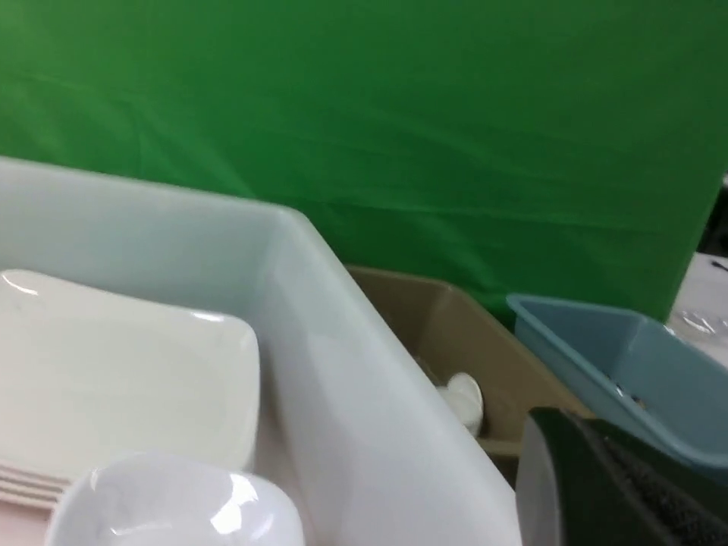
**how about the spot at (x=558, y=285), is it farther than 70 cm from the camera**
yes

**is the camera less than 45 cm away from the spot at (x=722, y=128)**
no

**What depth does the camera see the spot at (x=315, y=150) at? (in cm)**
66.0 cm.

